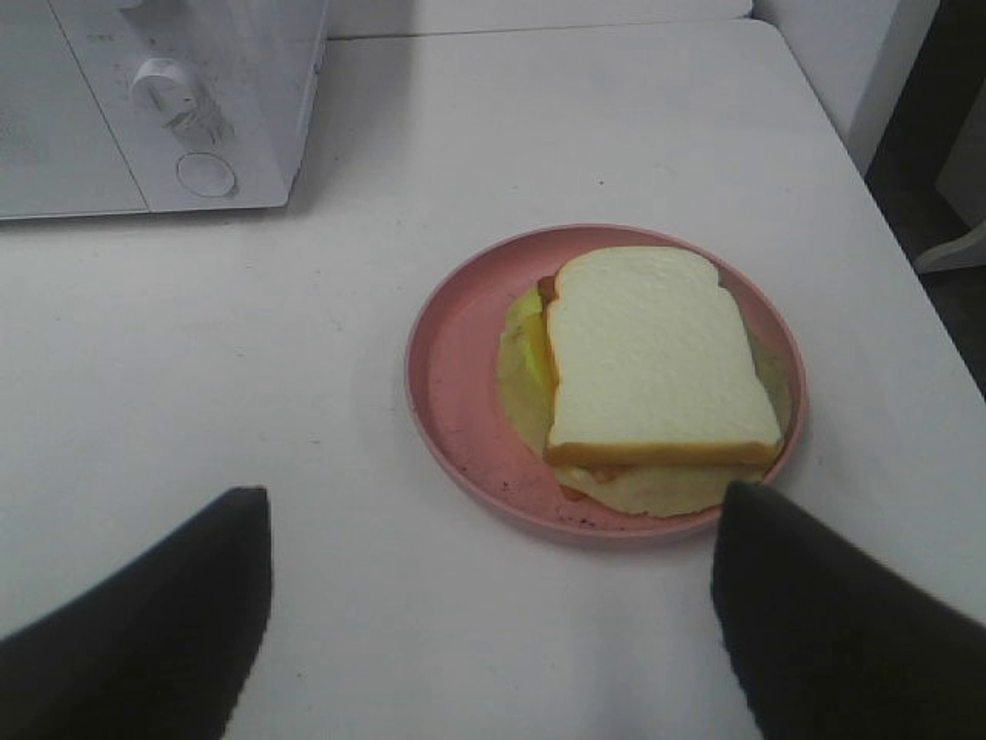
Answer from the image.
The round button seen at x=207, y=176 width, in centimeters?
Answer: approx. 3.6 cm
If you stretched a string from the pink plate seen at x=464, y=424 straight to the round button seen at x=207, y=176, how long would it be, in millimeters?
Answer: approx. 243 mm
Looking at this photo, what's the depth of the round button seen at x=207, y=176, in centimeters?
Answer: approx. 49.8 cm
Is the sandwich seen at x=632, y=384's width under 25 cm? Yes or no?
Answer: yes
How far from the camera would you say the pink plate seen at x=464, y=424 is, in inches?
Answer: approx. 16.1 in
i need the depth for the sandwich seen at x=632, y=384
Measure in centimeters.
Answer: approx. 36.9 cm
